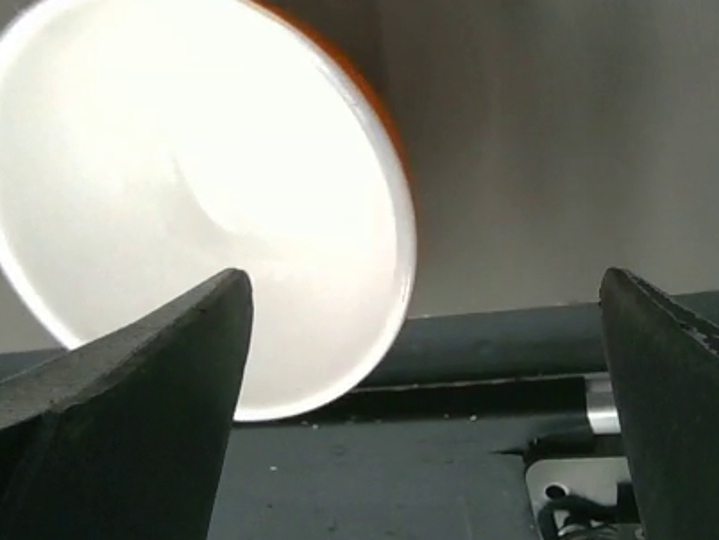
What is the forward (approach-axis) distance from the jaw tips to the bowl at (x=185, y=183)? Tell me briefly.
Close to 0.054 m.
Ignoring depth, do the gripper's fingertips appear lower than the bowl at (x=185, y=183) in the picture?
Yes.
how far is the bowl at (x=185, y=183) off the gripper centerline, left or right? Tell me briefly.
0.073 m to the left or so.
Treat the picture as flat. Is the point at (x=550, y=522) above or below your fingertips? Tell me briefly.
The point at (x=550, y=522) appears below the fingertips in the picture.
